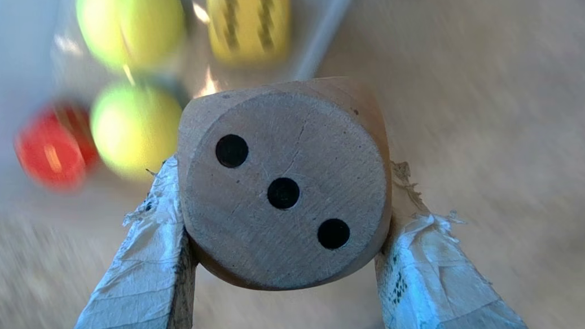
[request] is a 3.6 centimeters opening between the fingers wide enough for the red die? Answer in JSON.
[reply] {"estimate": false}
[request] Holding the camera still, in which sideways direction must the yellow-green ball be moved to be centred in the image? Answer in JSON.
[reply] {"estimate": "right"}
